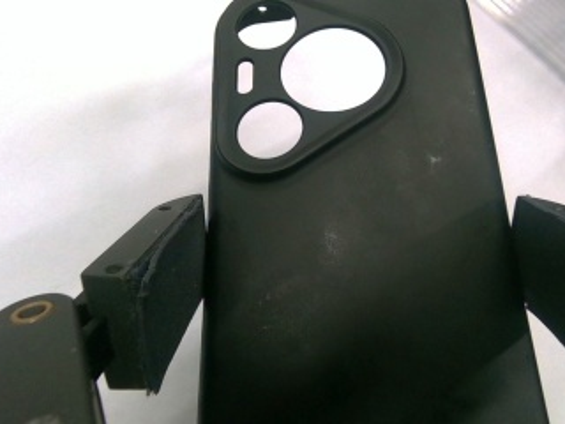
Find the depth of pixel x=311, y=186. Report lengths in mm. Number only.
96
Which lies at a shorter distance from the camera: pixel x=323, y=264 or pixel x=71, y=82?
pixel x=323, y=264
Along the viewing direction, how far away is pixel x=322, y=177? Report lengths in mm. Number only.
96
Pixel x=528, y=119 and pixel x=55, y=82: which of them is farther from the lens?
pixel x=528, y=119
Can you estimate how far pixel x=55, y=82 is from pixel x=528, y=119? Report lengths in mm. Number only.
270
Need depth of pixel x=262, y=306 from the camera. Report lengths in mm. Number only.
90
Roughly how far is pixel x=323, y=264 from pixel x=322, y=177 in the actual scene? Report lengths in mm. Number only.
22
